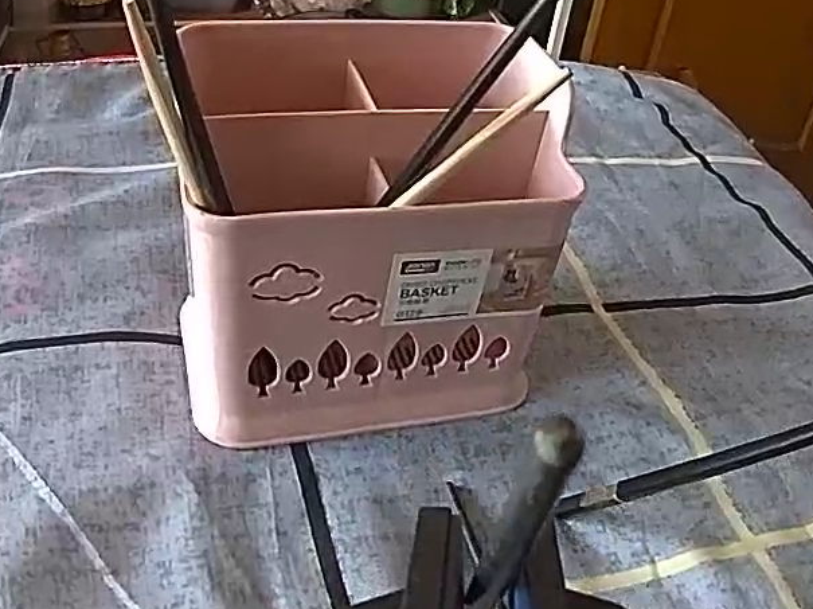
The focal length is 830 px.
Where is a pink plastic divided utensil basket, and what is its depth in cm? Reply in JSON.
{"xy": [332, 315], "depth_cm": 30.1}
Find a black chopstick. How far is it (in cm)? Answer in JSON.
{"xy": [219, 194], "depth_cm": 25.3}
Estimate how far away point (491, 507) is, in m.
0.32
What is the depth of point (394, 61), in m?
0.34
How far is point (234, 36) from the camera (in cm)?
30.7
